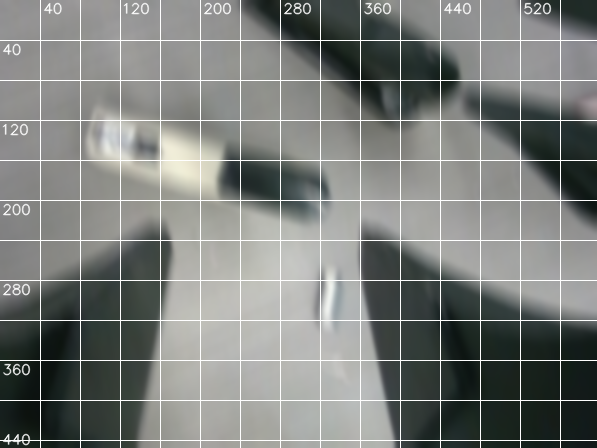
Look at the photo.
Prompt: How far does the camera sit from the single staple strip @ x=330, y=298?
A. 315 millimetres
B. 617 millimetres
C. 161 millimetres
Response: A

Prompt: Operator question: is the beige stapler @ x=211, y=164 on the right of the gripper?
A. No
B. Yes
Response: A

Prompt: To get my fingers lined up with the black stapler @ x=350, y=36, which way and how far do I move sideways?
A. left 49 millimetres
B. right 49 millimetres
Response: B

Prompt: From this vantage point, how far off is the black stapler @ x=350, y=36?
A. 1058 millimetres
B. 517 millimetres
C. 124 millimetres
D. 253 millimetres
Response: D

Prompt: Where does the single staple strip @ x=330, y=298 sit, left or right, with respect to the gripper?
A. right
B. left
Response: A

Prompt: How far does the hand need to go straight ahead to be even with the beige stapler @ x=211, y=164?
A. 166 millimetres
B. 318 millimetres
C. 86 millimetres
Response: C

